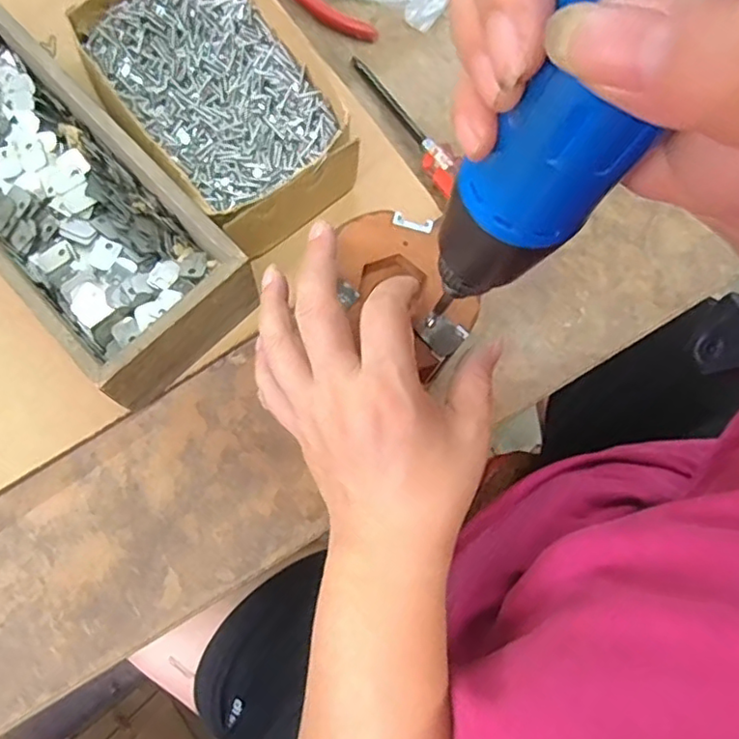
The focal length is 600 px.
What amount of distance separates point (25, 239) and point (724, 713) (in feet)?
1.243

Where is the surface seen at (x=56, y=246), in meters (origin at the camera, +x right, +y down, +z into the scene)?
(-0.183, -0.071, 0.336)

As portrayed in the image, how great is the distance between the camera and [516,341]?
38.2cm

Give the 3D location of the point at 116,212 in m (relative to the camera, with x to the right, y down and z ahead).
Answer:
(-0.153, -0.094, 0.350)

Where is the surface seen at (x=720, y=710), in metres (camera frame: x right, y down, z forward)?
(0.087, 0.086, 0.156)

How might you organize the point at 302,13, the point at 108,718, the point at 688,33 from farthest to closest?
the point at 108,718, the point at 302,13, the point at 688,33

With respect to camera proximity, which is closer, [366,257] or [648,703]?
[648,703]

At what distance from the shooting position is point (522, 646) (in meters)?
0.224

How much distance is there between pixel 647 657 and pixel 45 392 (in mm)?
321

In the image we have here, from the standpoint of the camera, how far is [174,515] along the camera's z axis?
1.109 ft

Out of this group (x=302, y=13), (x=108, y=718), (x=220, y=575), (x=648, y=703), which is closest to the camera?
(x=648, y=703)

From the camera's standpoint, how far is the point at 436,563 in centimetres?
23.3

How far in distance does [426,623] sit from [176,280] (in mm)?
223

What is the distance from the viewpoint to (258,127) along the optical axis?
0.369 metres

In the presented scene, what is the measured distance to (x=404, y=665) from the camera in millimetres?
221

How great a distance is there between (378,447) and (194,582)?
17.0 cm

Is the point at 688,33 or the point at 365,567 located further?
the point at 365,567

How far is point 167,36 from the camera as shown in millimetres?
379

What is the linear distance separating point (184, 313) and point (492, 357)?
0.151 meters

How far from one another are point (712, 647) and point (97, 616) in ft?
0.966

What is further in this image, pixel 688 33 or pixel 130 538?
pixel 130 538

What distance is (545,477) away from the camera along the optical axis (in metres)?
0.385

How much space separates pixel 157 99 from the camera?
37.1 centimetres
